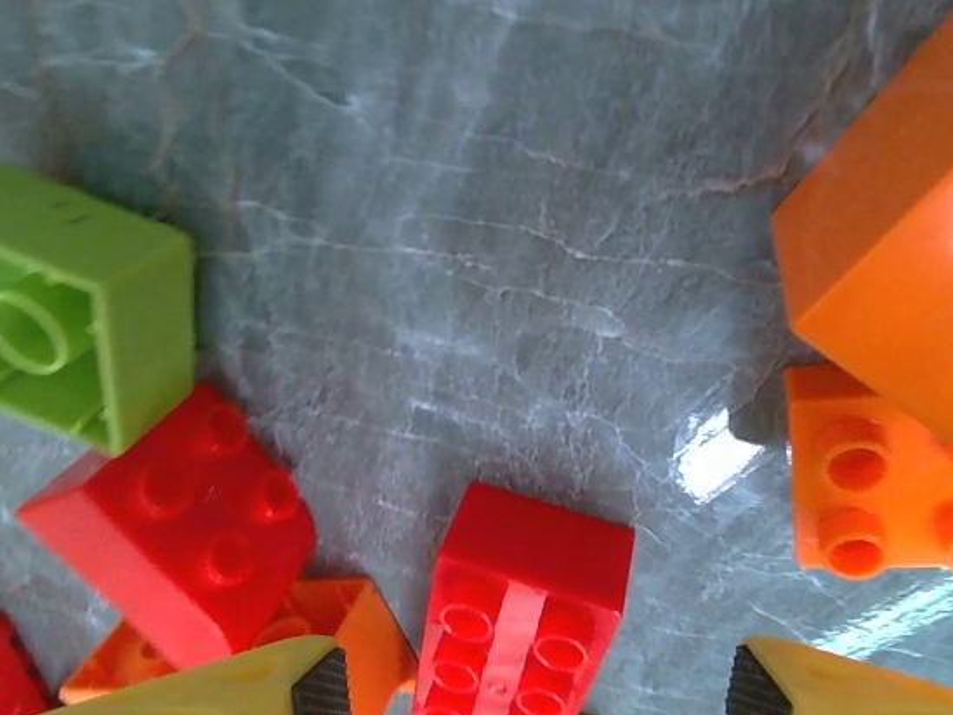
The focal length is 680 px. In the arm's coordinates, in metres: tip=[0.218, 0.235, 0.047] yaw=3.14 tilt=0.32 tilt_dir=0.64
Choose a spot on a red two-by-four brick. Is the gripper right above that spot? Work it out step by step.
Red two-by-four brick: pixel (518, 642)
Going straight down, the gripper lands at: (571, 550)
Offset right in the picture ≈ -0.007 m
Offset up in the picture ≈ -0.016 m
Picture right, in the arm's axes = (cos(yaw), sin(yaw)) = (cos(3.14), sin(3.14)) = (-1.000, 0.002)
Picture up, in the arm's axes = (-sin(yaw), cos(yaw)) = (-0.002, -1.000)
Move = offset right × picture right + offset up × picture up = -0.007 × (-1.000, 0.002) + (-0.016) × (-0.002, -1.000) = (0.007, 0.016) m
New position = tip + move = (0.218, 0.235) + (0.007, 0.016) = (0.225, 0.251) m
Length of the move = √(0.007² + 0.016²) = 0.017 m
Lined up (within 0.02 m)? 0.017 < 0.02, so yes
